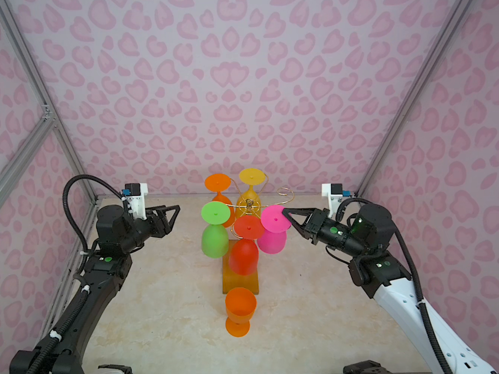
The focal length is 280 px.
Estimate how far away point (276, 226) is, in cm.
67.5
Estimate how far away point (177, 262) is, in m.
1.018
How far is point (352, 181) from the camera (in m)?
1.223
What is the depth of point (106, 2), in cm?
74.6
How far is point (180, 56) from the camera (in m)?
0.847
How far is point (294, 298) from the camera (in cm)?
93.1
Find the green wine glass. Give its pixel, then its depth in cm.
(214, 235), 77.1 cm
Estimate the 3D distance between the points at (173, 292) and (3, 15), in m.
0.900
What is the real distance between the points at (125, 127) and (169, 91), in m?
0.214
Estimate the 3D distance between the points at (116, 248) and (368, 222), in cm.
51.3
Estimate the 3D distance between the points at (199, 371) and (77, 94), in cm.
94.2
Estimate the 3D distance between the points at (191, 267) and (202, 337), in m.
0.245
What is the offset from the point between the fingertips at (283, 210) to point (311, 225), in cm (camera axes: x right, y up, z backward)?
4.1, -3.6, 8.0
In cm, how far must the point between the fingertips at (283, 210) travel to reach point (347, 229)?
15.0
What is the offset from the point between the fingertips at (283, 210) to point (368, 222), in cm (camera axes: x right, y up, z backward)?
12.1, -2.7, 16.1
